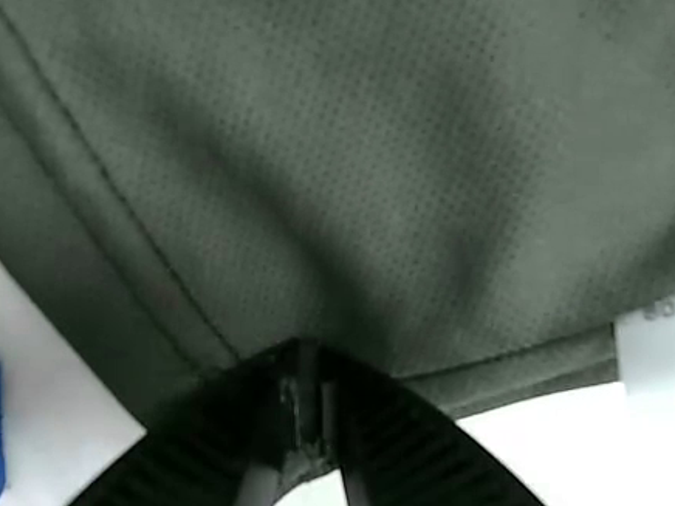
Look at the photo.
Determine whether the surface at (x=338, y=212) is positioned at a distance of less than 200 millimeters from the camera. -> yes
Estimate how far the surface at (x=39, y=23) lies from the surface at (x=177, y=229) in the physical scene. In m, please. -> about 0.044 meters
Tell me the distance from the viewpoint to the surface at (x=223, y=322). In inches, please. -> about 6.0 inches
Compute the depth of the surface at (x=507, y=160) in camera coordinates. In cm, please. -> about 12.4 centimeters
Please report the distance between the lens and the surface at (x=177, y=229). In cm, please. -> about 14.0 centimeters
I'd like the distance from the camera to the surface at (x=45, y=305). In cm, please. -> about 15.2 centimeters
